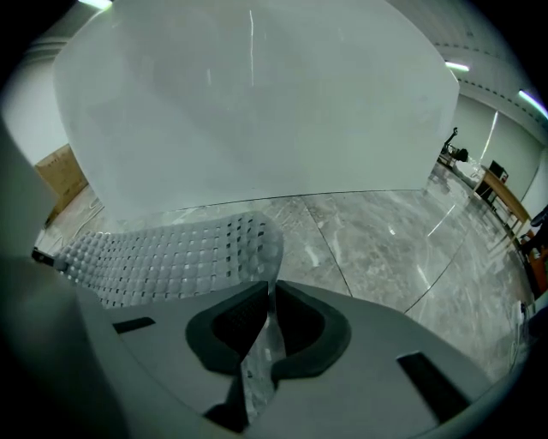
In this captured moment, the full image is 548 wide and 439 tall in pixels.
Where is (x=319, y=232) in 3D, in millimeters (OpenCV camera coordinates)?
(98, 36, 258)

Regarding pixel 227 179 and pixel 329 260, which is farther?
pixel 227 179

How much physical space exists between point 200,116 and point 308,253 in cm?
31.8

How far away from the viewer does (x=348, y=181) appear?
1.121 feet

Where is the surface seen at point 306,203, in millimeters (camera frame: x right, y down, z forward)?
(89, -31, 327)

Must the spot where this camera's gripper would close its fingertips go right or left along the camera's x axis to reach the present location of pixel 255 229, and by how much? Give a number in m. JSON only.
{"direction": "left", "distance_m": 0.026}

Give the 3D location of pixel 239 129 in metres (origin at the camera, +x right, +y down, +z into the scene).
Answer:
(-0.063, -0.162, 0.215)

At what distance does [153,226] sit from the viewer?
0.262 m

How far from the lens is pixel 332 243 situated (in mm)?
236

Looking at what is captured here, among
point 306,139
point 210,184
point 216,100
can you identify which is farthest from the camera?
point 210,184

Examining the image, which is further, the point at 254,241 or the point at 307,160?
the point at 307,160

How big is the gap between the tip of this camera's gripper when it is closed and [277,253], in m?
0.113

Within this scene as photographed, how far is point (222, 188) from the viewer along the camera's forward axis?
0.970 feet

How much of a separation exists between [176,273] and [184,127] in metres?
0.266

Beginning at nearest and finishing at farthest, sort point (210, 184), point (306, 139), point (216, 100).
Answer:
point (216, 100) < point (306, 139) < point (210, 184)

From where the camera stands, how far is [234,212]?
0.302 meters

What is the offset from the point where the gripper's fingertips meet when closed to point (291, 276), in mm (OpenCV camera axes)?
(37, 43, 85)

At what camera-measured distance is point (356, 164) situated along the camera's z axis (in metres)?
0.304

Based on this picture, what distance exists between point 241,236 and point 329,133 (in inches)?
11.19

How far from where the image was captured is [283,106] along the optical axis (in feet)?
0.641

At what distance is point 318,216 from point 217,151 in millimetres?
263

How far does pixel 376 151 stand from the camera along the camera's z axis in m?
0.277

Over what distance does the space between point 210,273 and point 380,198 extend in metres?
0.510

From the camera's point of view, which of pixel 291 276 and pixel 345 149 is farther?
pixel 345 149

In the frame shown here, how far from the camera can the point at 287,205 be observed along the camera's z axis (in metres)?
0.321

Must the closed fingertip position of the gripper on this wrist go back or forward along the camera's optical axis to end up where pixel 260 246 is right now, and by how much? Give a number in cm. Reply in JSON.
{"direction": "forward", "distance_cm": 11.5}

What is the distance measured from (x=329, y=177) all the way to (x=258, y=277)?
300mm
